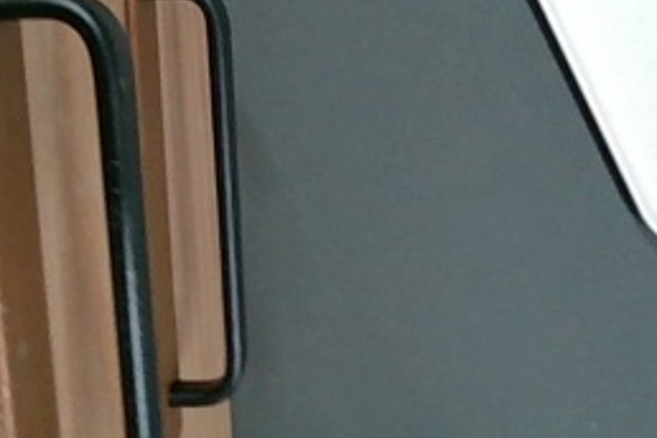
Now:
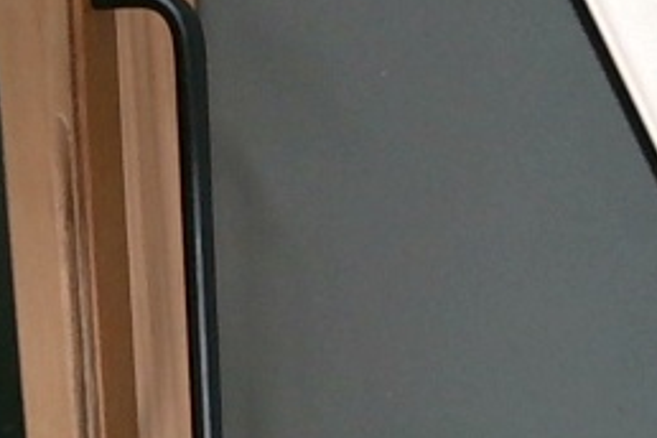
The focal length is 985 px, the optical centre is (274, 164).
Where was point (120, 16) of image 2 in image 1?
[160, 4]
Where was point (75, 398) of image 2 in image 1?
hidden
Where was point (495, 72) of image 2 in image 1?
[456, 42]
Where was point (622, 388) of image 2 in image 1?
[562, 301]
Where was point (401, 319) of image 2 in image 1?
[380, 249]
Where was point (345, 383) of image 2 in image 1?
[333, 304]
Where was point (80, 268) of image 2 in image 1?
hidden
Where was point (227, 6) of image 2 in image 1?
out of view
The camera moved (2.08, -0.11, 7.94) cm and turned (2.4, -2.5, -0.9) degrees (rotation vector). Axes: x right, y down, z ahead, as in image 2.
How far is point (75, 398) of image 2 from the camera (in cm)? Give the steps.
Same point in image 1: hidden, so can't triangulate
Depth: about 27.8 cm
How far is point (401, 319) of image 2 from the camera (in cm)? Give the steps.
Same point in image 1: (380, 249)
Lens distortion: small
Corrected for the turn = (380, 249) rotated by (-2.4, 2.5, 0.9) degrees = (423, 293)
Shift in y = 293 - 319 = -26 px
Pixels from centre = 293 - 164 = 129 px
Depth = (focal length * move down - pixels from centre * move ahead) / shift = (985 * (-0.11) - 129 * 7.94) / (-26) = (-108.35 - 1024.26) / (-26) = -1132.61 / (-26) = 43.6 cm
